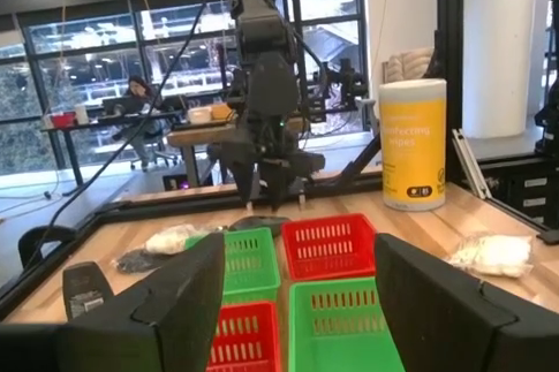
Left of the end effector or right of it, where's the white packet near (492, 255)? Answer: right
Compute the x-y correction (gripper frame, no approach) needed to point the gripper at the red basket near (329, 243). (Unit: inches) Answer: right: 2.7 inches; down: 7.9 inches
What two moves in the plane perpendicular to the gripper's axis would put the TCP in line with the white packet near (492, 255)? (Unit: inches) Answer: right: 10.3 inches; down: 7.2 inches
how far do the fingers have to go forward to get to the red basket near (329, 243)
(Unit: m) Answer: 0.369 metres
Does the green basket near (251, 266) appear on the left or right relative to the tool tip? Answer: left
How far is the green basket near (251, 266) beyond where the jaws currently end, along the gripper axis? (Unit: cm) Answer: 33.9 centimetres
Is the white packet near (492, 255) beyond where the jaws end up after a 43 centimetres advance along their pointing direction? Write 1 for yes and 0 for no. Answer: 0
